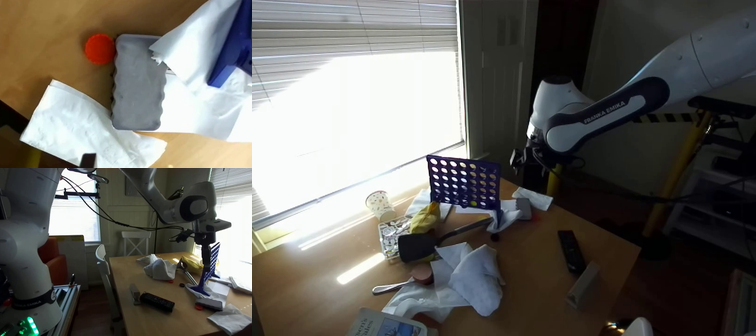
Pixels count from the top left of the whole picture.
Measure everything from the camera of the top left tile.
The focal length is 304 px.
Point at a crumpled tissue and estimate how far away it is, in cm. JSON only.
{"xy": [193, 45], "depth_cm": 31.3}
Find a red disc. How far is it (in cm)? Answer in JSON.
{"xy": [99, 48], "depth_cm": 31.7}
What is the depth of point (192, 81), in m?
0.349
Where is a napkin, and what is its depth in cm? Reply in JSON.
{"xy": [92, 127], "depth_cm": 37.0}
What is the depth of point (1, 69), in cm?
32.3
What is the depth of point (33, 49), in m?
0.315
